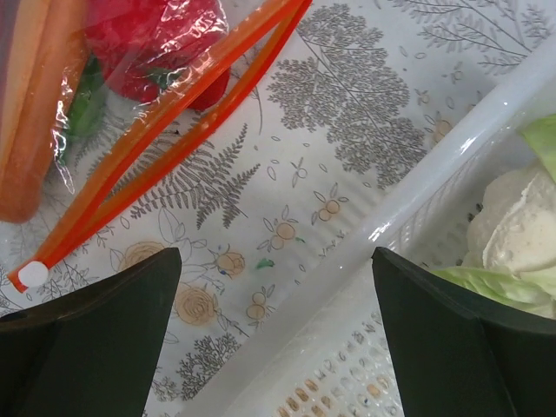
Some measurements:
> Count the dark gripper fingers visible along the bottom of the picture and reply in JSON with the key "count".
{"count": 2}
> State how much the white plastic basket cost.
I can't tell the basket's price from the photo.
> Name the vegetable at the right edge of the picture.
a cauliflower
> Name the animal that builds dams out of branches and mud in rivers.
the beaver
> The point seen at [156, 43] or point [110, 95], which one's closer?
point seen at [156, 43]
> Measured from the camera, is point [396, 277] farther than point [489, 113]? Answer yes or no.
No
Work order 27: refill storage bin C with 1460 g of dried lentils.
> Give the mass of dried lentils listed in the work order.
1460 g
